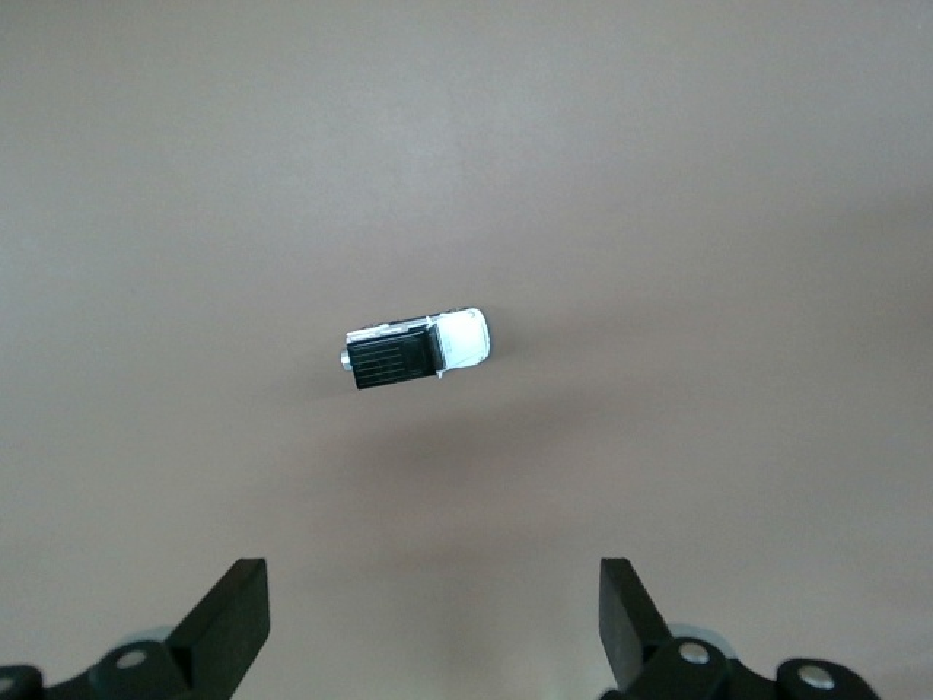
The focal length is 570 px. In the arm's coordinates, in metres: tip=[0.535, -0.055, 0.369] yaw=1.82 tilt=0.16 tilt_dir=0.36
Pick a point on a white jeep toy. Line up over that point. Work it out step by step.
White jeep toy: at (417, 347)
Going straight down, the gripper lands at: (451, 337)
Offset right in the image ≈ -0.028 m
Offset up in the image ≈ -0.005 m
Image right, in the arm's axes = (cos(yaw), sin(yaw)) = (cos(1.82), sin(1.82)) = (-0.247, 0.969)
Image up, in the arm's axes = (-sin(yaw), cos(yaw)) = (-0.969, -0.247)
Move = offset right · image right + offset up · image up = -0.028 · (-0.247, 0.969) + (-0.005) · (-0.969, -0.247) = (0.012, -0.026) m
Goal = tip + move = (0.535, -0.055) + (0.012, -0.026) = (0.547, -0.081) m
Length of the move = √(0.012² + (-0.026)²) = 0.029 m
Already lined up (within 0.02 m)? 0.029 ≥ 0.02, so no
